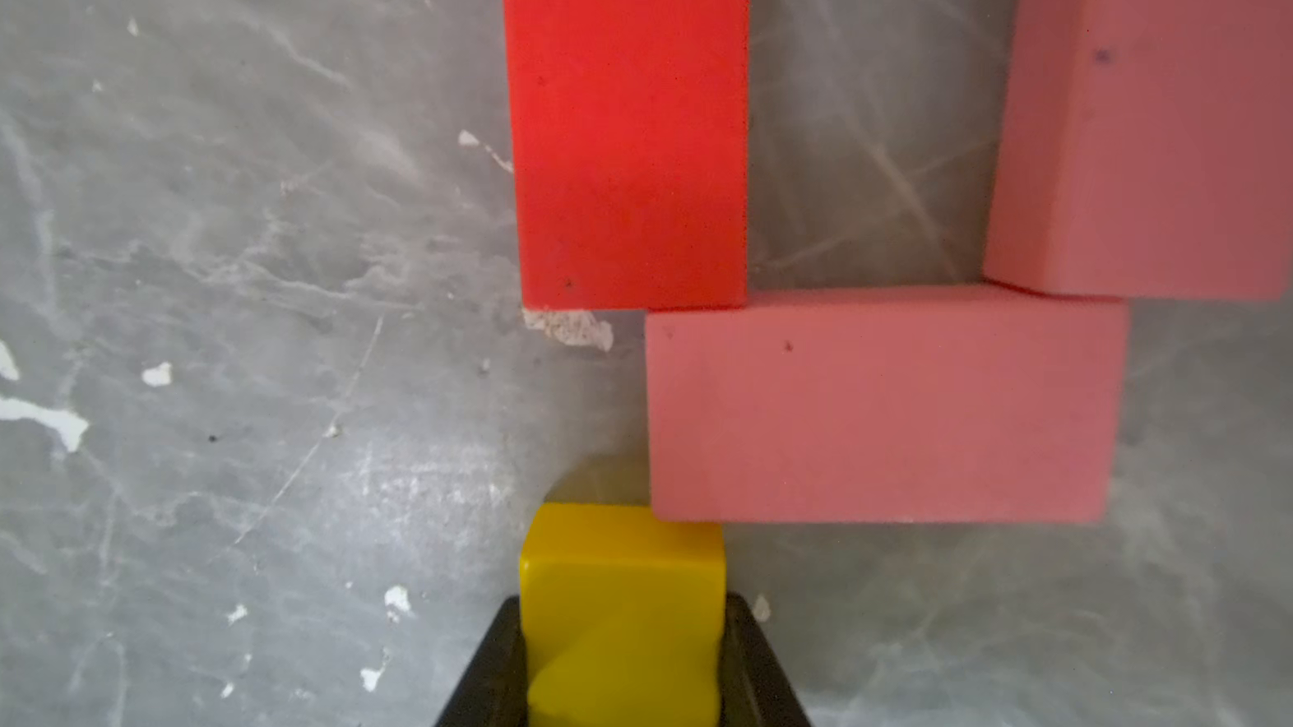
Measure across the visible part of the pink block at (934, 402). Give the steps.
Physical size ≈ 5.9 cm
Edge pixels: (648, 402), (1119, 403)
Size in the image = √((1119 − 648)² + (403 − 402)²) = 471 px
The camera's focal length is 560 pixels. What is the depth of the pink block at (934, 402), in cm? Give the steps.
Depth = focal length × physical size ÷ size in the image = 560 × 5.9 ÷ 471 = 7.0 cm
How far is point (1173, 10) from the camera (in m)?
0.06
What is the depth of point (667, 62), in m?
0.07
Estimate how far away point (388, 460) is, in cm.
9.5
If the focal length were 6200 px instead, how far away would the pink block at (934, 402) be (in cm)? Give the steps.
Depth = focal length × physical size ÷ size in the image = 6200 × 5.9 ÷ 471 = 77.7 cm
